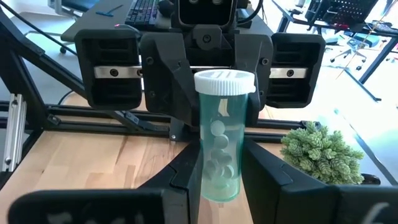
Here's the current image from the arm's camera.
Measured point to point, point (135, 99) and the green bottle @ (218, 158) are 0.08 m apart.
The camera is separated from the green bottle @ (218, 158) by 0.10 m.
Seen from the camera, point (368, 88) lies at a depth of 2.57 m.
